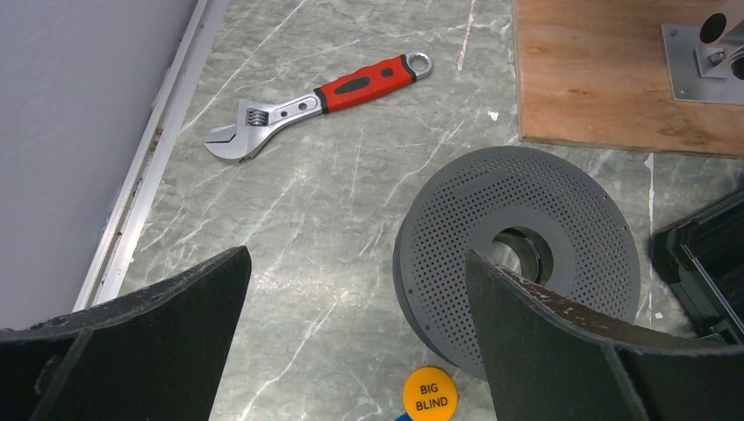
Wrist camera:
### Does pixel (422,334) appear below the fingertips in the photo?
yes

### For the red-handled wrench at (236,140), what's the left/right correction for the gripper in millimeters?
left 132 millimetres

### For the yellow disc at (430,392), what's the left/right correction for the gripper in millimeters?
right 59 millimetres

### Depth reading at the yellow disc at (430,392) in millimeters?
about 335 millimetres

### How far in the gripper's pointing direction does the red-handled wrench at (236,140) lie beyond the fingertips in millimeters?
about 215 millimetres

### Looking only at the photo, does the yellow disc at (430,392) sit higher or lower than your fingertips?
lower

